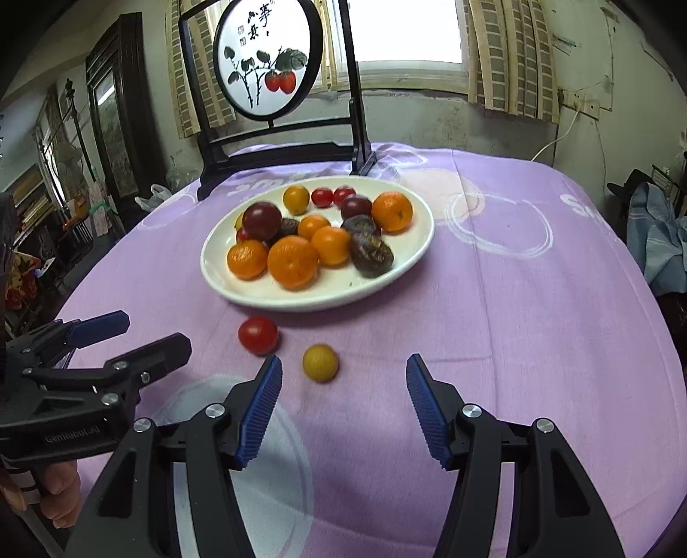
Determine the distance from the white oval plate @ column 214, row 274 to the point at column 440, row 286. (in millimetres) 218
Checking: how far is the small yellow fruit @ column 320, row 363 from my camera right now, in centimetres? 17.4
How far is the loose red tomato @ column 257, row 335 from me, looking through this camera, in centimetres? 18.7
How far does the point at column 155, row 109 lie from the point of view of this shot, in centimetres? 96.9
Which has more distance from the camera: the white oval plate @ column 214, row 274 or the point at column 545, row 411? white oval plate @ column 214, row 274
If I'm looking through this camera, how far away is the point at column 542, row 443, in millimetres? 53
